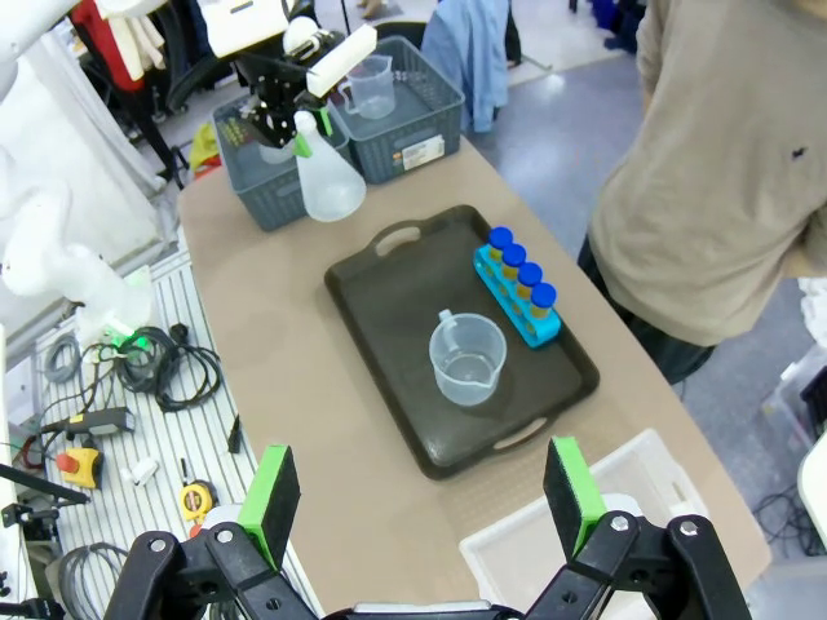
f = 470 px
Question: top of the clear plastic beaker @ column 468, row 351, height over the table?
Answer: It reaches 0.108 m.

